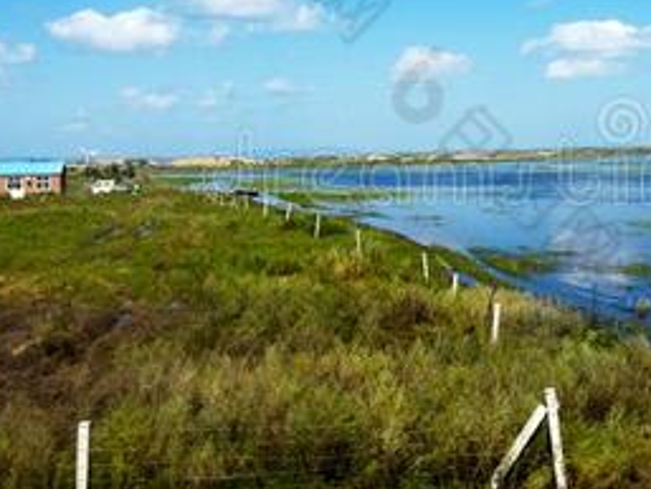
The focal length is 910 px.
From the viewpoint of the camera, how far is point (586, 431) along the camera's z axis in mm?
13789

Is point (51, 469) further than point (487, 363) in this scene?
No

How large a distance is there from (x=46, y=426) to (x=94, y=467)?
146cm

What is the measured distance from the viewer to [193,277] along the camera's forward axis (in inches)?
1308

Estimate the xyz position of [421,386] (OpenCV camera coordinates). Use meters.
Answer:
(1.60, 2.31, 15.13)

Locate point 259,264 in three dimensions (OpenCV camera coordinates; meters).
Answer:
(-2.34, 0.71, 35.53)

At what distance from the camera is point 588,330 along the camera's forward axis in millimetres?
23429

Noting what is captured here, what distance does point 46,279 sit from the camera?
33.4 meters

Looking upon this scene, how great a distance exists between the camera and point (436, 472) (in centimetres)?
1306

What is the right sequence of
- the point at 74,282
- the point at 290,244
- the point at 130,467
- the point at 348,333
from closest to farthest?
the point at 130,467 → the point at 348,333 → the point at 74,282 → the point at 290,244

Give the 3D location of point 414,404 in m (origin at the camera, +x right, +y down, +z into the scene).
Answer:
(1.38, 2.42, 14.16)

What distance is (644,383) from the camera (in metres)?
16.1

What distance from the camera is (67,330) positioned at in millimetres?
23137

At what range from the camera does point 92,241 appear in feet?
151

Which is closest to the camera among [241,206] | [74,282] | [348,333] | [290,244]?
[348,333]

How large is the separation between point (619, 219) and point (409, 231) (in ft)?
52.3

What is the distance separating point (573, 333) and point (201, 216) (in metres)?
39.3

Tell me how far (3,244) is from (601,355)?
34.3 m

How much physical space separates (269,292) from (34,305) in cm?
692

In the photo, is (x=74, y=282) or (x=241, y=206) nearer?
(x=74, y=282)

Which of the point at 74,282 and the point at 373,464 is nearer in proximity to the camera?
the point at 373,464

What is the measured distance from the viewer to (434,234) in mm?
57658

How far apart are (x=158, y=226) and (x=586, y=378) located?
40609 mm
